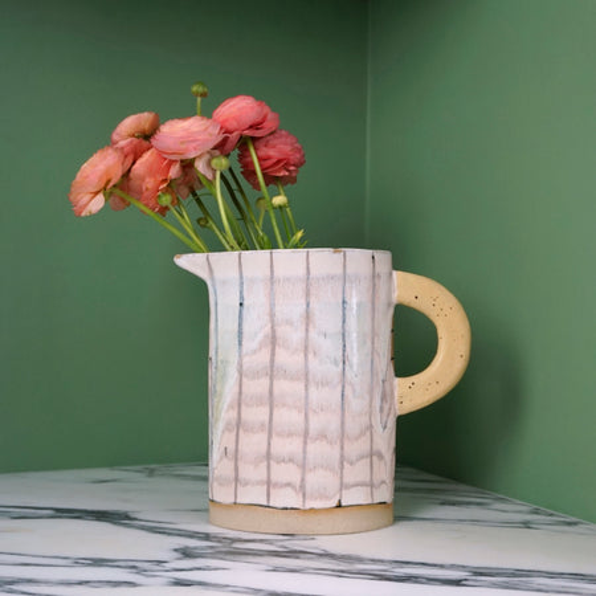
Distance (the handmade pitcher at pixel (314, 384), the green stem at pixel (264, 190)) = 15 cm.
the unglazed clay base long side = 12 cm.
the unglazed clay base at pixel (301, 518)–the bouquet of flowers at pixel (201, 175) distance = 25 cm.
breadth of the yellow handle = 6 cm.
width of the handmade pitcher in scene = 19 cm.
